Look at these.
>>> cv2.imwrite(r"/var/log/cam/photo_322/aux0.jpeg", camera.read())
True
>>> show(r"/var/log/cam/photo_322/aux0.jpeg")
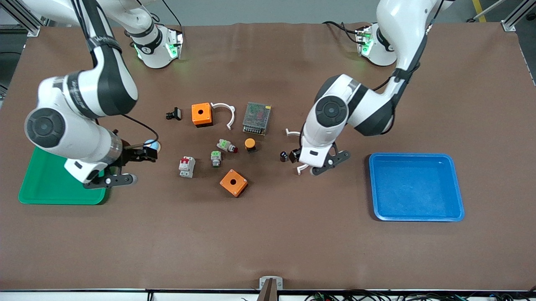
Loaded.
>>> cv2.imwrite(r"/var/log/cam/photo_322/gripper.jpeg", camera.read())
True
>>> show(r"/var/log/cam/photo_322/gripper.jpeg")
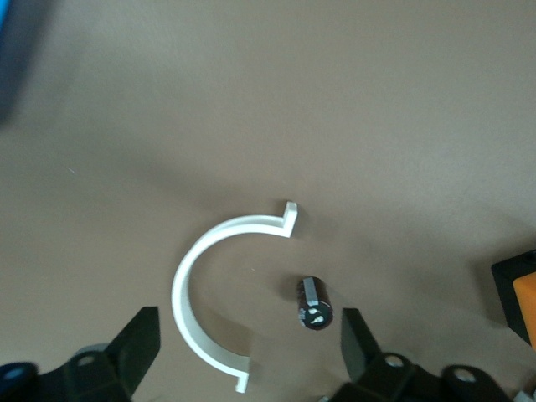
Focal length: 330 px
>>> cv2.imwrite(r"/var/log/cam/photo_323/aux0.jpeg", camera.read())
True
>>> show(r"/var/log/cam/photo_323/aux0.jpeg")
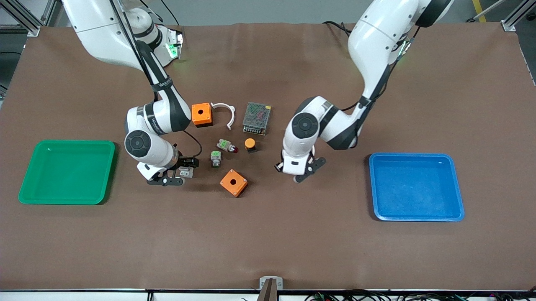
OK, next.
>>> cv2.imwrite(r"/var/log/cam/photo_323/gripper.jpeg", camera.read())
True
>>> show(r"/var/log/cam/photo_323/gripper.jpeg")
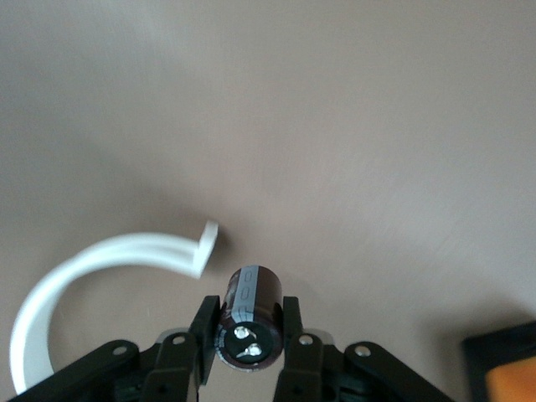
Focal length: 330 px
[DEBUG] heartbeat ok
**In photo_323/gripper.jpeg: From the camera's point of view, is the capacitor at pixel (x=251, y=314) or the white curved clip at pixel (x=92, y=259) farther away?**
white curved clip

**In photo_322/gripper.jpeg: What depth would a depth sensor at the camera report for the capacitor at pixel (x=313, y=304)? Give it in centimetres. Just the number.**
26.9

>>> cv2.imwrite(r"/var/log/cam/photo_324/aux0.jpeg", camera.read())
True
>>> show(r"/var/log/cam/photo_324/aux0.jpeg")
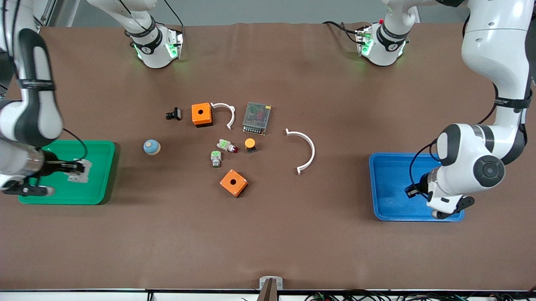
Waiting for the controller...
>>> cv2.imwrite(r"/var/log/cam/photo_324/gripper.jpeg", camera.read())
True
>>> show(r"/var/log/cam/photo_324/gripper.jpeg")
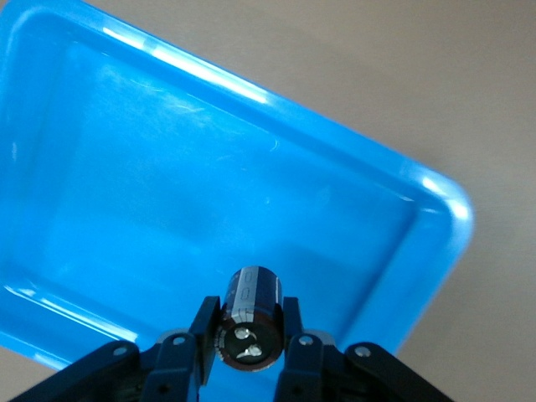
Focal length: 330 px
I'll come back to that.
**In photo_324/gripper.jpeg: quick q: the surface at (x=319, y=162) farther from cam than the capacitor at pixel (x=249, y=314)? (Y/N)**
Y

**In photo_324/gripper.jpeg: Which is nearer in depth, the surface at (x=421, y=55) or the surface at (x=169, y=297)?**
surface at (x=421, y=55)

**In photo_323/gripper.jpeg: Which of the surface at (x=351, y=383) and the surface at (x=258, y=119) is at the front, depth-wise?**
surface at (x=351, y=383)

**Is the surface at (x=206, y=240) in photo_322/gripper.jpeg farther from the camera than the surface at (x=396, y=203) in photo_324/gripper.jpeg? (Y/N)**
Y

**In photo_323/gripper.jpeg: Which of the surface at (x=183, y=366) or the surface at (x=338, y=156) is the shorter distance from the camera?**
surface at (x=183, y=366)

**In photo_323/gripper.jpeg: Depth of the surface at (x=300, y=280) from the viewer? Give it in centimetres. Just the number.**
22.2

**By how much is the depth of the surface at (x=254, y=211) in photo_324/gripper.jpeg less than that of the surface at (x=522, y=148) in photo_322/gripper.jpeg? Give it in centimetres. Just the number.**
3.9

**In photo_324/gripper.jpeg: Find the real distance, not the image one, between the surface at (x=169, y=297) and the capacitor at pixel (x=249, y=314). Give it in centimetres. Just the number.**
15.9

